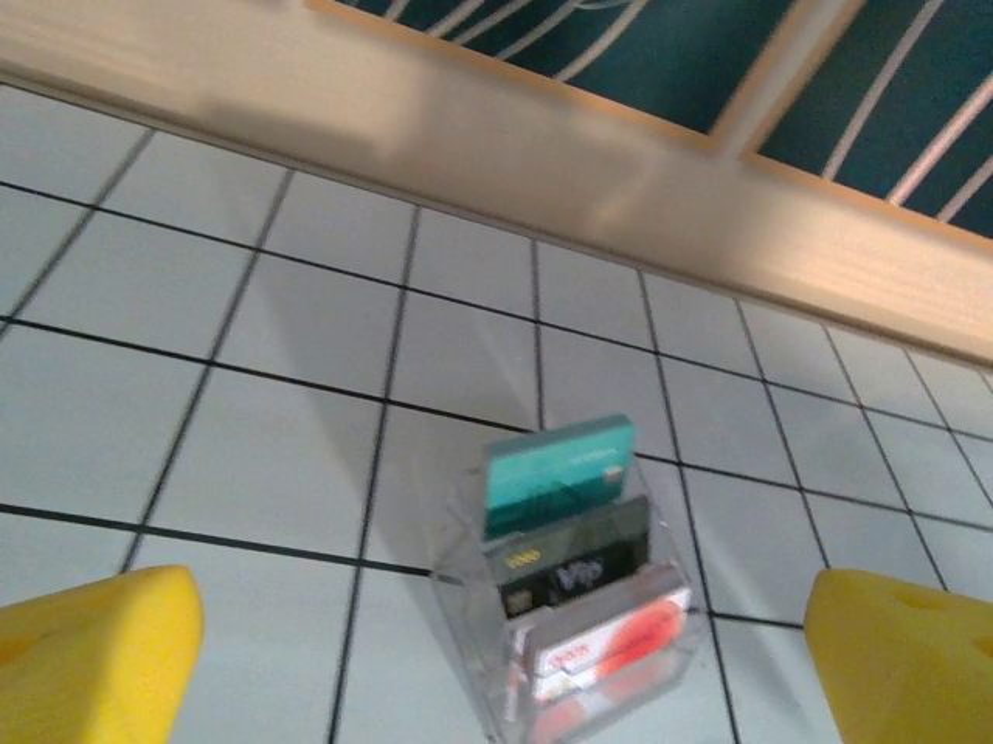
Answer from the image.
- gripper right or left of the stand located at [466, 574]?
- Right.
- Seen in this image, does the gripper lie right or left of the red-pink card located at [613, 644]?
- Left.
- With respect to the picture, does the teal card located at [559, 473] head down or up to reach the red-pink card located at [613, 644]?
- Down.
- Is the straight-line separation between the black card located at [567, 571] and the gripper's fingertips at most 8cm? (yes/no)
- No.
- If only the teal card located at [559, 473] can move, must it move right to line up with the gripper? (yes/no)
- No.
